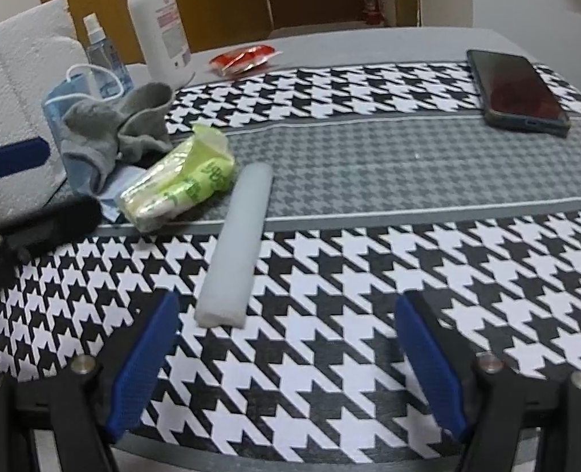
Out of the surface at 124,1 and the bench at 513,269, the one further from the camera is the surface at 124,1.
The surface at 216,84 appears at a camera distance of 370 millimetres.
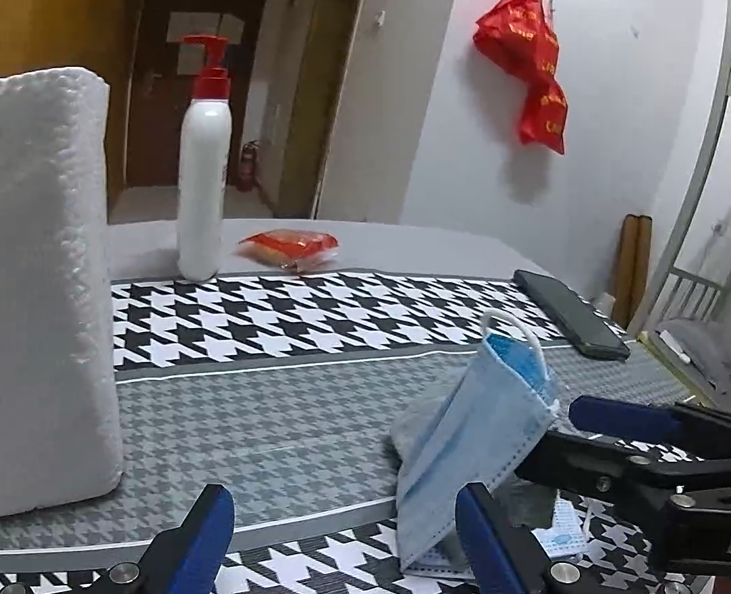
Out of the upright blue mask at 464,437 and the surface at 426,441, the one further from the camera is the surface at 426,441.
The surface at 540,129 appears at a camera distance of 1366 millimetres.
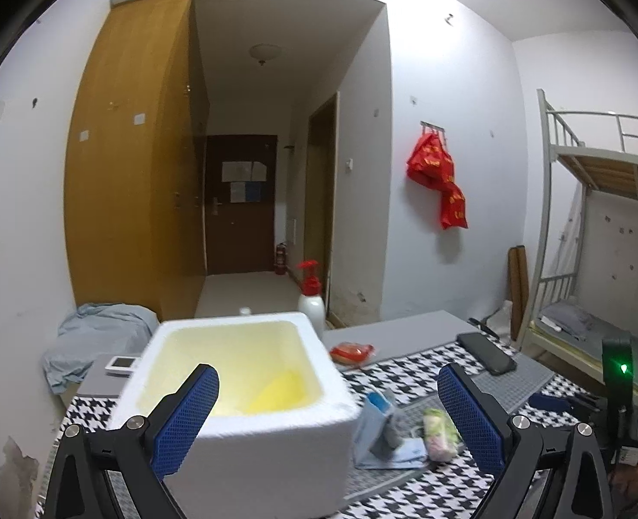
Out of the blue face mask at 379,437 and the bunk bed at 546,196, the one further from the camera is the bunk bed.
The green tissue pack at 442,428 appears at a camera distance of 260 millimetres.
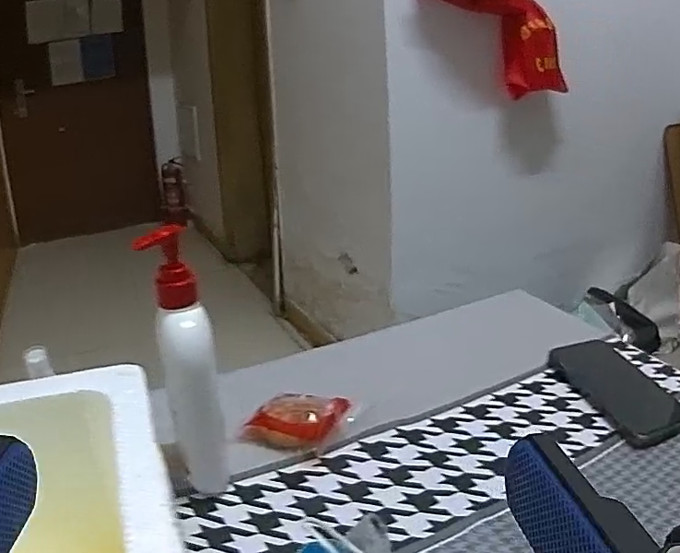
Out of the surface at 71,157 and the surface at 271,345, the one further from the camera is the surface at 71,157.
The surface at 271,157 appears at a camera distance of 2328 millimetres.
